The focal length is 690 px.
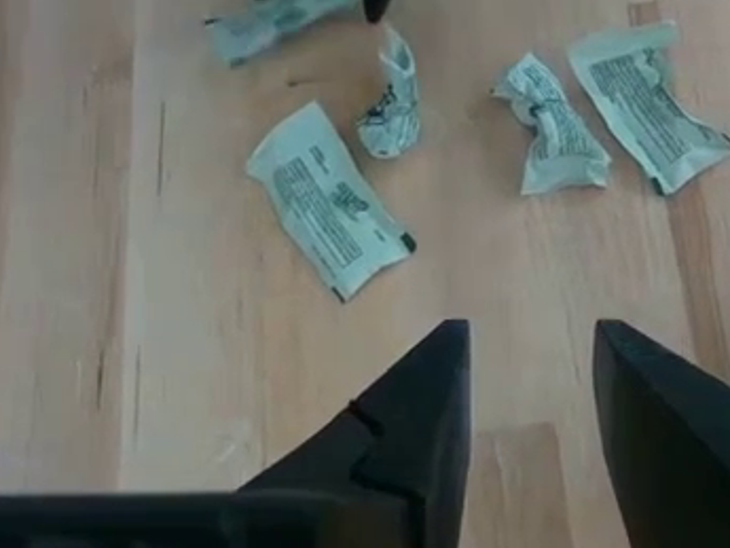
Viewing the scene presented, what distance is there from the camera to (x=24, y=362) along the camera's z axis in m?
0.242

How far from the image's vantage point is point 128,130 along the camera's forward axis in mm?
254

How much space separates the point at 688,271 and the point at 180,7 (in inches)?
7.90

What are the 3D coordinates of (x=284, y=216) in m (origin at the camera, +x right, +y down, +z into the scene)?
(-0.025, -0.019, 0.229)

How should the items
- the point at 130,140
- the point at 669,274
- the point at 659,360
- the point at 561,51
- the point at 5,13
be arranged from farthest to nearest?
the point at 5,13, the point at 130,140, the point at 561,51, the point at 669,274, the point at 659,360

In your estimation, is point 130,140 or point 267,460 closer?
point 267,460

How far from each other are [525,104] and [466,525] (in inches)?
5.02

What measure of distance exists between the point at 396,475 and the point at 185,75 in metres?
0.220

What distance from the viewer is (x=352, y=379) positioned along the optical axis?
213 mm

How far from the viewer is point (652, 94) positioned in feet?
0.667

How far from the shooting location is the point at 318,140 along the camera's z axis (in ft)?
0.755

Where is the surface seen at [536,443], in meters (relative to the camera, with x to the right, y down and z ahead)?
(0.049, 0.049, 0.195)

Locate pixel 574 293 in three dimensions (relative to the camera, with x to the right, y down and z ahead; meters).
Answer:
(0.063, 0.006, 0.202)

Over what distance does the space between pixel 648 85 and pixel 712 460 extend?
0.553ft

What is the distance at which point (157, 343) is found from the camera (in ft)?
0.760

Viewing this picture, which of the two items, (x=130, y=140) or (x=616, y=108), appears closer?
(x=616, y=108)

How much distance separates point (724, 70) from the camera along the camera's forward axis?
8.08 inches

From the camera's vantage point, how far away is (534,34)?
22.4 cm

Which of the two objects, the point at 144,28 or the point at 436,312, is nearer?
the point at 436,312

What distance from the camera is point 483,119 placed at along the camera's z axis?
0.728ft

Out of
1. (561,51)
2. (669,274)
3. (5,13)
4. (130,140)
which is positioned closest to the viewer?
(669,274)

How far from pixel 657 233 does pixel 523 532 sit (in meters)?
0.095

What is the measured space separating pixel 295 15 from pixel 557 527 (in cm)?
18.8
